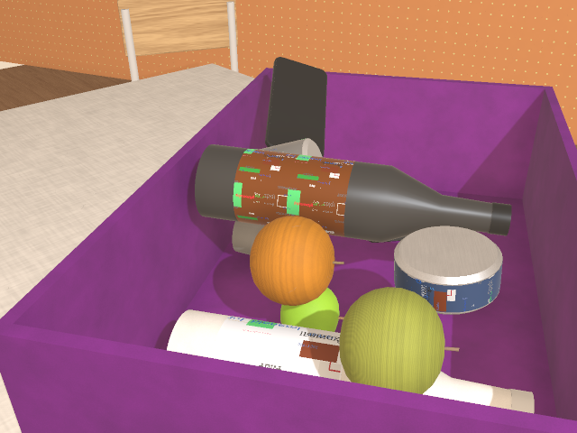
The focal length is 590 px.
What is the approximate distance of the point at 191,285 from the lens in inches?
26.09

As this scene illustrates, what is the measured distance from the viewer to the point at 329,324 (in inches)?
22.46

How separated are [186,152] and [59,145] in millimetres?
551

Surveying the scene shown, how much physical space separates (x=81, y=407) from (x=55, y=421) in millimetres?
31

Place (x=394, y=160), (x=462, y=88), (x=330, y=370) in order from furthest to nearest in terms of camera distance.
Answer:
1. (x=394, y=160)
2. (x=462, y=88)
3. (x=330, y=370)

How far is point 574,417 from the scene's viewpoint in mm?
458

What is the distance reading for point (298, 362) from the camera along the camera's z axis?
1.580 feet

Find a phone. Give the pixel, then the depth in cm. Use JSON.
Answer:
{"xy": [297, 104], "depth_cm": 74.6}

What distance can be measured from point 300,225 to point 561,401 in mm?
273

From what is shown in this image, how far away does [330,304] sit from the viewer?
573 mm

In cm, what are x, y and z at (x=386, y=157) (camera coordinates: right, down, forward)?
(14.7, -8.8, 88.3)

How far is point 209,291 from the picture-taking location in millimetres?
681

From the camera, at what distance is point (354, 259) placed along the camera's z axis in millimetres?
732

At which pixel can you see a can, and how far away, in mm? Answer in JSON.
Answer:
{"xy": [449, 268], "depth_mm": 448}

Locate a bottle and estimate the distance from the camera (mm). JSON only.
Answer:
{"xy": [332, 195], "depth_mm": 553}

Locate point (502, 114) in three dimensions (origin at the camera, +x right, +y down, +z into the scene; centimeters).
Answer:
(29.5, -14.1, 80.6)

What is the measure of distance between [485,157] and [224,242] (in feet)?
1.292

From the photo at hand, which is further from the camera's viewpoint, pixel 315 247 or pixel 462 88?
pixel 462 88

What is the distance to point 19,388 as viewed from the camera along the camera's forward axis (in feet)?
1.295
